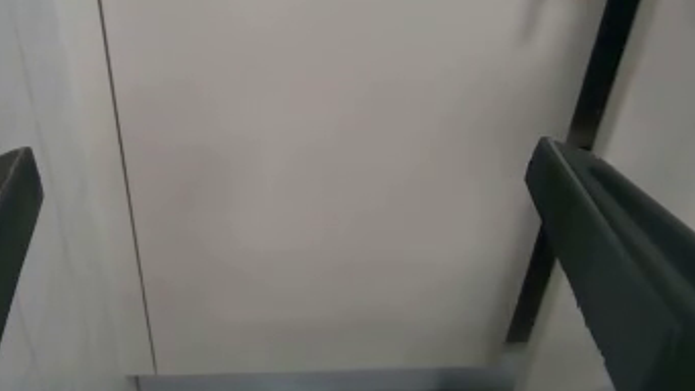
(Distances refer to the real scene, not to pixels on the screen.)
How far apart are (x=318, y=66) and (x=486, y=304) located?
15.10 inches

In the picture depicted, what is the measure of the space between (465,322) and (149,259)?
39.1 centimetres

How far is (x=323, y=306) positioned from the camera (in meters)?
0.782

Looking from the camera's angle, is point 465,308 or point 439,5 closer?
point 439,5

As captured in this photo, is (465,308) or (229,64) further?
(465,308)

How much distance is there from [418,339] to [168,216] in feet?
1.156

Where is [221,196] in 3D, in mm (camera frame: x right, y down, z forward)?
(-132, 1, 680)

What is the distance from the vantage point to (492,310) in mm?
842

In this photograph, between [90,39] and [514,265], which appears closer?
[90,39]

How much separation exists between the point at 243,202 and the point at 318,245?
102mm

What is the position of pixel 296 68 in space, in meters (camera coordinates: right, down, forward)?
(-0.048, -0.115, 0.602)

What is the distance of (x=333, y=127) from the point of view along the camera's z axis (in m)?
0.651

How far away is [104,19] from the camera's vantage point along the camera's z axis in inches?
20.80

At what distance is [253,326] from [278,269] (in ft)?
0.279

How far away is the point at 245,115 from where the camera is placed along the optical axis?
62.5 centimetres

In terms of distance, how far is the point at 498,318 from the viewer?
33.64 inches

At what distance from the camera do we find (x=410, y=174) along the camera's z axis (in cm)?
70.6

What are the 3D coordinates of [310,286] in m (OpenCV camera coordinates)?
(-0.045, 0.103, 0.763)

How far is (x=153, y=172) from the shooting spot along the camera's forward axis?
642mm

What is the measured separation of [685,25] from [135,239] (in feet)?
1.784

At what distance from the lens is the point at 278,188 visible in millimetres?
686
